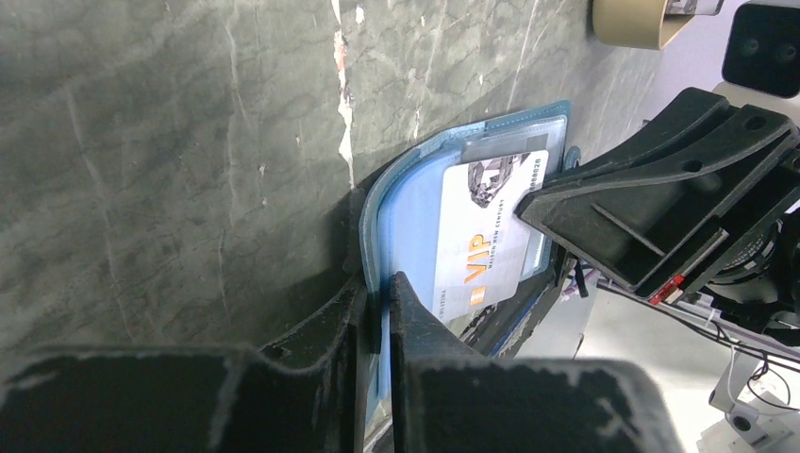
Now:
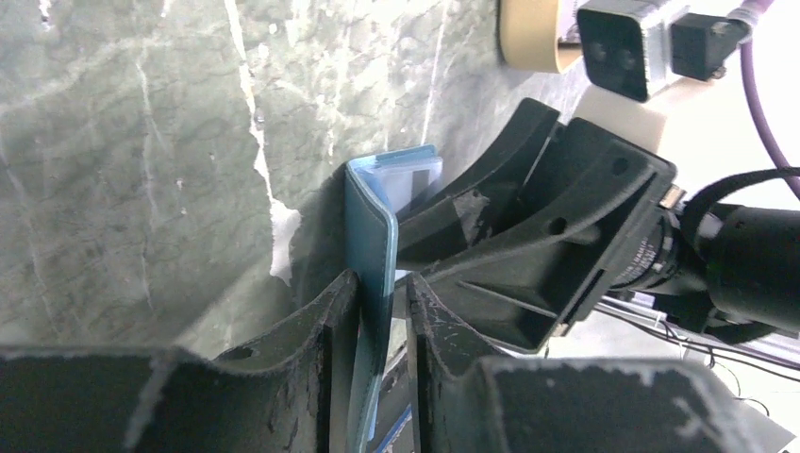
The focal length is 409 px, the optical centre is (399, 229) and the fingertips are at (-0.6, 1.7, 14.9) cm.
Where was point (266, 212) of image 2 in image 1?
[346, 202]
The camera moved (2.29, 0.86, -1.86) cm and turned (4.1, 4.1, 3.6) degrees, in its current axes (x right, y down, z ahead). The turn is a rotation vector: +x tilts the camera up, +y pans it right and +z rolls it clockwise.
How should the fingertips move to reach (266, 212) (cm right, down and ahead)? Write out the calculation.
Match in image 1: (346, 202)
Lens distortion: small
Corrected for the turn = (346, 202) rotated by (-4.1, -4.1, -3.6) degrees = (315, 235)
Shift in x = 315 − 266 = 49 px
Pixels from centre = 315 − 399 = -84 px
Depth = (focal length × move right − pixels from centre × move ahead) / shift = (409 × 2.29 − (-84) × (-1.86)) / 49 = (936.61 − 156.24) / 49 = 780.37 / 49 = 15.9 cm
Right of the camera = (x − centre x) × depth / focal length = (266 − 399) × 15.9 / 409 = -5.2 cm
Down from the camera = (y − centre y) × depth / focal length = (212 − 229) × 15.9 / 409 = -0.7 cm
From the fingertips = (right, down, depth) − fingertips = (-5.2, -0.7, 15.9) − (-0.6, 1.7, 14.9) = (-4.6, -2.4, 1.0) cm
Is that point where the fingertips would close? no
